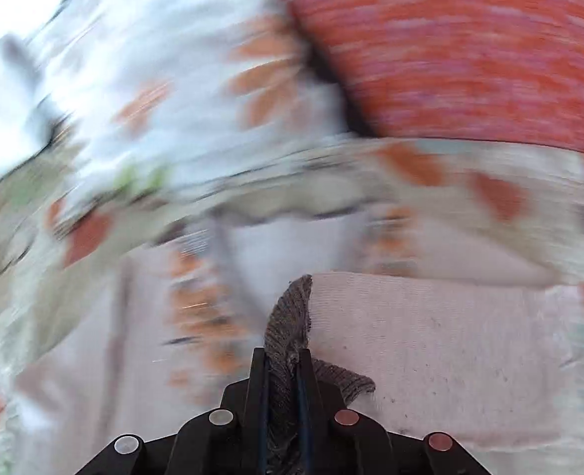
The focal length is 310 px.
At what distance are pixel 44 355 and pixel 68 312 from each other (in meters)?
0.06

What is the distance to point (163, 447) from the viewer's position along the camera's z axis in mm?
58

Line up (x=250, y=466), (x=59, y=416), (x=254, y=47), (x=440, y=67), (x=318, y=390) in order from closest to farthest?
1. (x=250, y=466)
2. (x=318, y=390)
3. (x=59, y=416)
4. (x=254, y=47)
5. (x=440, y=67)

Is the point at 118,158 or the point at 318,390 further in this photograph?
the point at 118,158

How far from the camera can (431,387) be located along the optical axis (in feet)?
0.60

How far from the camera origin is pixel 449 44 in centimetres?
31.1

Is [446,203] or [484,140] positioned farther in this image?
[484,140]

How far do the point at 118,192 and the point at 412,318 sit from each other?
0.40 m

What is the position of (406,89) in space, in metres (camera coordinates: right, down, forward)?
(0.164, -0.216, 0.383)

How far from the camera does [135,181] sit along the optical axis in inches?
14.57

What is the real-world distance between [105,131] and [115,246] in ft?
0.53

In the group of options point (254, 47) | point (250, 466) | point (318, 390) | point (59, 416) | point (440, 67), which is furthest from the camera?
point (440, 67)

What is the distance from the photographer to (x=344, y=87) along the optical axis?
0.40 metres

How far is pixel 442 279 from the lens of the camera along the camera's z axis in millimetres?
238

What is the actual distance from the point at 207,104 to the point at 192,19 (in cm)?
11.0

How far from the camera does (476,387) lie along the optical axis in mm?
175

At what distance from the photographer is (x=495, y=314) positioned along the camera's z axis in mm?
209

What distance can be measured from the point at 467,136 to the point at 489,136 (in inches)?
1.57

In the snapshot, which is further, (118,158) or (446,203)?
(118,158)

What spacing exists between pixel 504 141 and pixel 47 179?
2.756ft

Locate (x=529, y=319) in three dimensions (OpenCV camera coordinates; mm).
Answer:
(206, 62, 197)

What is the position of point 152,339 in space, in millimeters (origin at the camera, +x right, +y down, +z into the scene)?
(-128, 90, 247)

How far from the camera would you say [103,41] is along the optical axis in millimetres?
286
